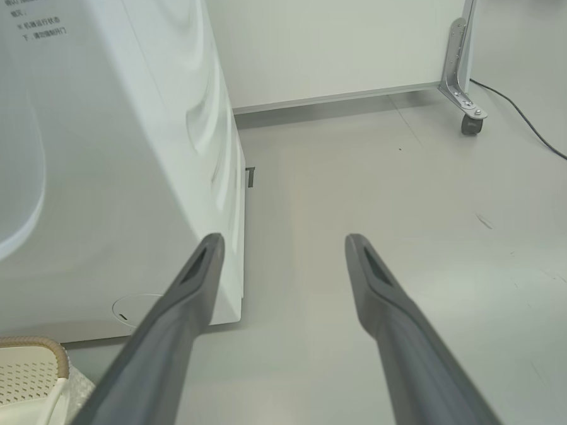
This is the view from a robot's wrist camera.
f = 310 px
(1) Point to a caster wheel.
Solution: x=471, y=123
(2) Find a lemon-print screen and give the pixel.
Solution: no lemon-print screen visible
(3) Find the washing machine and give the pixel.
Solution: x=121, y=146
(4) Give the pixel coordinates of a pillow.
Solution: no pillow visible
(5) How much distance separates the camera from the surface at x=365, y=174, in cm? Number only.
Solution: 72.4
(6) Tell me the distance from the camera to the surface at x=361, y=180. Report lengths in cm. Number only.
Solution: 71.2
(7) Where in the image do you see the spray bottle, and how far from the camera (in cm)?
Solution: spray bottle not visible
